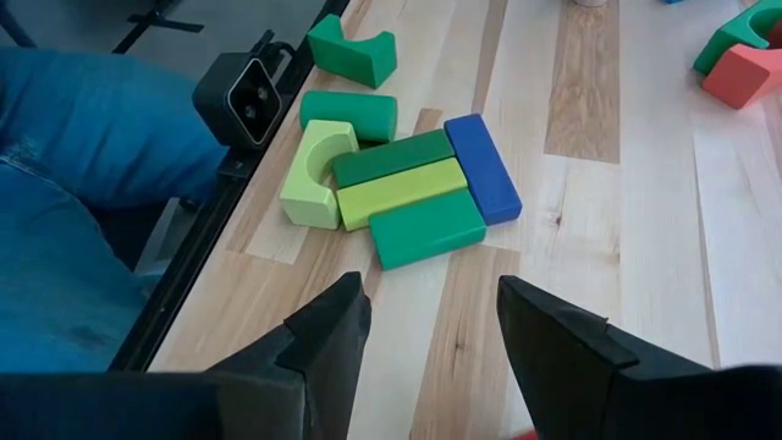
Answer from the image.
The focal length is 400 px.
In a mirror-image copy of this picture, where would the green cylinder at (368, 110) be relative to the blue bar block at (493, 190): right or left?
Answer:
right
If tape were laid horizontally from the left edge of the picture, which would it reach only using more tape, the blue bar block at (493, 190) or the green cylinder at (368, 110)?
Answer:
the blue bar block
